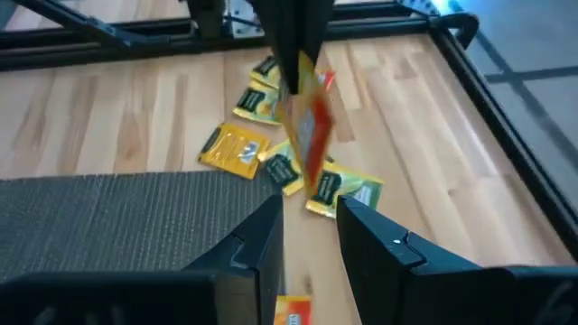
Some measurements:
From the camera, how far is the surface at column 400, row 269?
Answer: Roughly 0.061 m.
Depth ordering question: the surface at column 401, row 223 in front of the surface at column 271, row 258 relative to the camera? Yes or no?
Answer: No.
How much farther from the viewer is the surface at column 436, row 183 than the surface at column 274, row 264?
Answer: Roughly 0.267 m.
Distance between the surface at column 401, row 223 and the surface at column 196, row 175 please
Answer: Roughly 0.241 m.
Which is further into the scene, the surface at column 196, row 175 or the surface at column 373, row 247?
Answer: The surface at column 196, row 175.
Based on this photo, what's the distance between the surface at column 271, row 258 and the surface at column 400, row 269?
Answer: Roughly 0.031 m.
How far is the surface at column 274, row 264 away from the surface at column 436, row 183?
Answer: Roughly 0.323 m.
